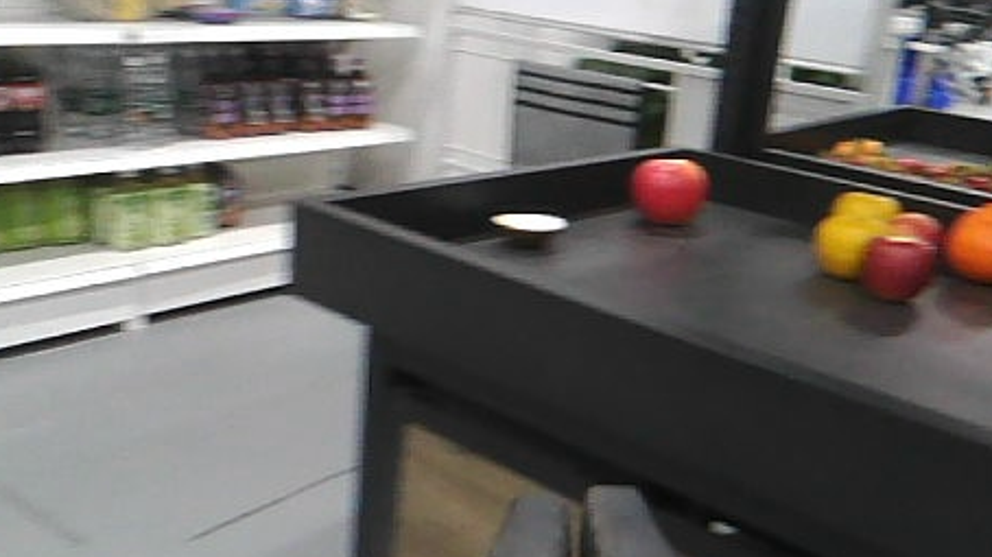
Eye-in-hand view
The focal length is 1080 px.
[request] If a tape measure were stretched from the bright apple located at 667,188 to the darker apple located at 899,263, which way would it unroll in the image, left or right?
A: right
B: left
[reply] A
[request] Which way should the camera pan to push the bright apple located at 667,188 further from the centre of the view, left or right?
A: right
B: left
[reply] B
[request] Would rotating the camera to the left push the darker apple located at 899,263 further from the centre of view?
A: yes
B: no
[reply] A
